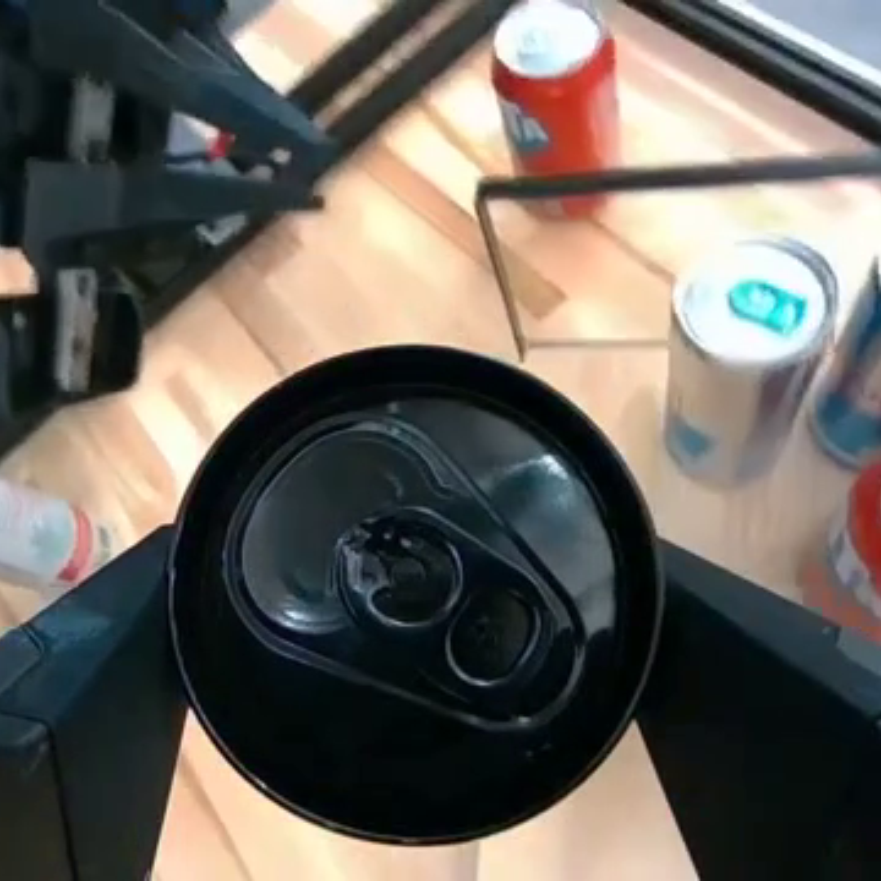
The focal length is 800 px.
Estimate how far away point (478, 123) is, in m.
0.56
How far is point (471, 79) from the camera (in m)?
0.57
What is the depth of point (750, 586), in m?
0.08
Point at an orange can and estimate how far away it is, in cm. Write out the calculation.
Position in the image: (556, 89)
Edges: (495, 89), (615, 85)
Size in pixels = √((615 - 495)² + (89 - 85)²) = 120 px
Physical size ≈ 6.3 cm
Distance = focal length · physical size / size in pixels = 800 · 6.3 / 120 = 42.0 cm
